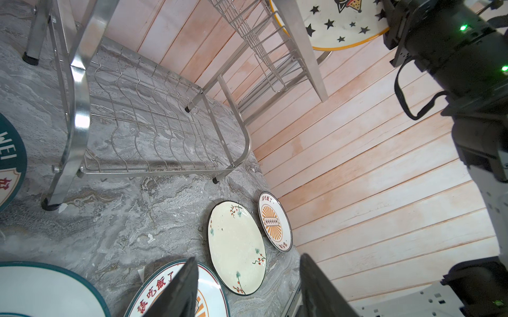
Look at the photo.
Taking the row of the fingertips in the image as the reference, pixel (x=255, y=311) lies below it.
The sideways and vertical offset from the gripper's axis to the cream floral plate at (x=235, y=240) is 34 mm left and 266 mm down.
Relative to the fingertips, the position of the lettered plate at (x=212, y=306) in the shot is lower.
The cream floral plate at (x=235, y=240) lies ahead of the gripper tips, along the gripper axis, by 243 mm.
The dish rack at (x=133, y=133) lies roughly 360 mm from the fingertips.
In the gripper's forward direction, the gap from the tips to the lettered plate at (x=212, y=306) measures 106 mm.
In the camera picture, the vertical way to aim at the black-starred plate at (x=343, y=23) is up.
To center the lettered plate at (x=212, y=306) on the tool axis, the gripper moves 64 mm left and 258 mm down.
